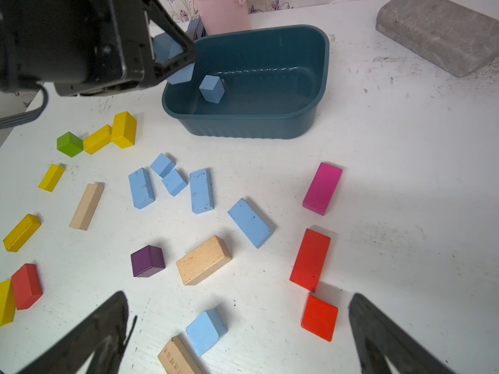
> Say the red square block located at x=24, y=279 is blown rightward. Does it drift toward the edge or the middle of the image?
the middle
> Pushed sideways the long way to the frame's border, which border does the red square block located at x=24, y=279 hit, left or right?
right
